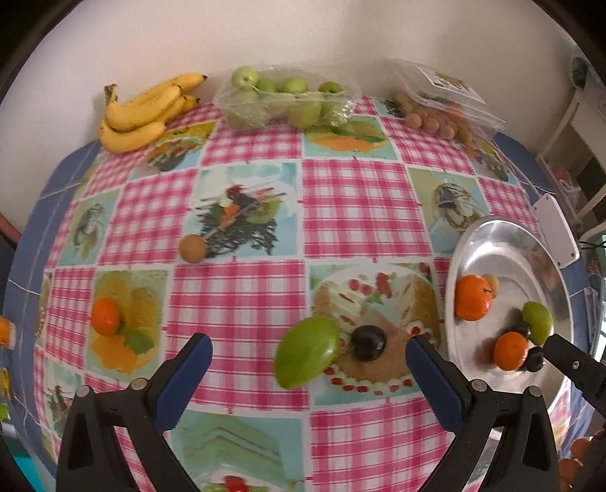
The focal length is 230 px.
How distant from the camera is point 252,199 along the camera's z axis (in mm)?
223

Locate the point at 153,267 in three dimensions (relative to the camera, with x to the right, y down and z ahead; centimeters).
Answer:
(-15.0, 0.2, 19.3)

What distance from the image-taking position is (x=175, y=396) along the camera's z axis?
6.7 cm

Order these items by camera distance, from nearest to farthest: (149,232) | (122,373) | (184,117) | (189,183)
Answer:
1. (122,373)
2. (149,232)
3. (189,183)
4. (184,117)

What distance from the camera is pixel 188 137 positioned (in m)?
0.27

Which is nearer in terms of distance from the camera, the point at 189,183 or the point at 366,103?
the point at 189,183

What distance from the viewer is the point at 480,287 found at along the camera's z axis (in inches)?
6.04

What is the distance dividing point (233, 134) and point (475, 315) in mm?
347

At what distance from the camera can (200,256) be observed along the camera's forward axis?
0.605 ft

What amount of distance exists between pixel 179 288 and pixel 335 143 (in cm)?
23.7

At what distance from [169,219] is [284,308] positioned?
15.6 centimetres

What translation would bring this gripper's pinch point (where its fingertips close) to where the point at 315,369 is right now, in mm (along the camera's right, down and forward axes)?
(6, 31, 8)

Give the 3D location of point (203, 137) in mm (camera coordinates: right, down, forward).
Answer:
(-146, -182, 270)

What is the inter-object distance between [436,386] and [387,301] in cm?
11.4

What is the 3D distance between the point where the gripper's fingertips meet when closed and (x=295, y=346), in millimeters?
20

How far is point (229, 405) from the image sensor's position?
5.89 inches

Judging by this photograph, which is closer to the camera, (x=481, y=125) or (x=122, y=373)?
(x=122, y=373)

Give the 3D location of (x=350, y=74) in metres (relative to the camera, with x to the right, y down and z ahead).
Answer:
(0.075, -0.327, 0.293)

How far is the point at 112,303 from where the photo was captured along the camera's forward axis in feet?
0.52

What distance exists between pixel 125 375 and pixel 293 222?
0.22 meters

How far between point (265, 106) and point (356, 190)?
0.15m

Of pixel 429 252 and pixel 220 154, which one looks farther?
pixel 220 154

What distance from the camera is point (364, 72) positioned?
11.24 inches

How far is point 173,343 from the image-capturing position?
0.17 m

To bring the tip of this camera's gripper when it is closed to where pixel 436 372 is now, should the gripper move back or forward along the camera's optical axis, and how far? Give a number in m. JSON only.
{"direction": "back", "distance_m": 0.057}

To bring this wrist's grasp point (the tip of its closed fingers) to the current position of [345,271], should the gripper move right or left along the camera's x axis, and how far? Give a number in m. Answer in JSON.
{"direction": "right", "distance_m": 0.033}

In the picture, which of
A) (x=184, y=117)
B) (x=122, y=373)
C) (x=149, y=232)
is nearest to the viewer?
(x=122, y=373)
